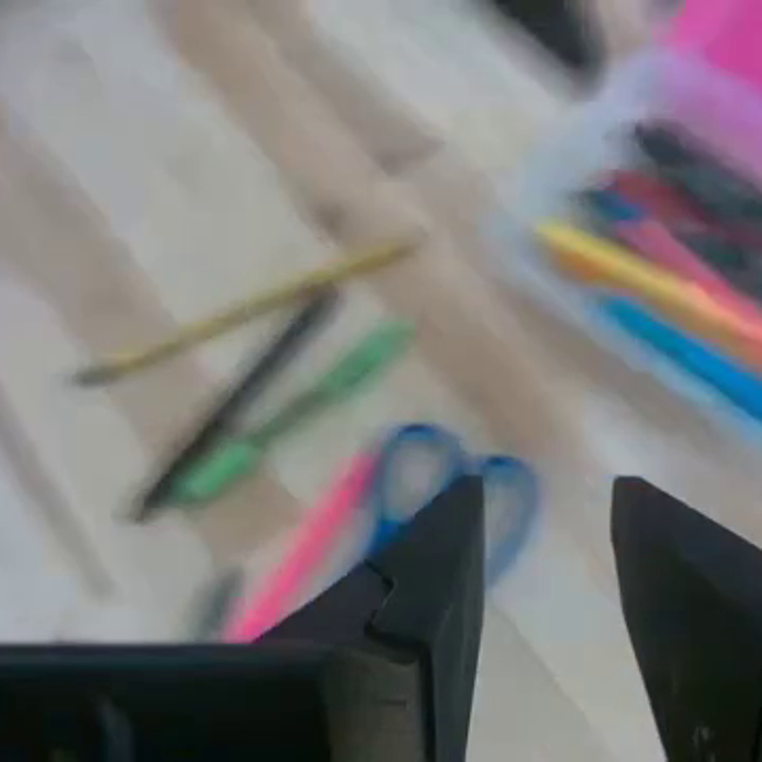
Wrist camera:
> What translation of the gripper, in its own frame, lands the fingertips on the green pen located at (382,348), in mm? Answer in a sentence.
In the end effector's own frame, reaching the green pen located at (382,348) takes a move of 60 millimetres left, 43 millimetres down and 217 millimetres forward.
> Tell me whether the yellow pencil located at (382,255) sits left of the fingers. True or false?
True.
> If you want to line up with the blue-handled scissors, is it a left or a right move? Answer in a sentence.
Relative to the end effector, the blue-handled scissors falls on the left.
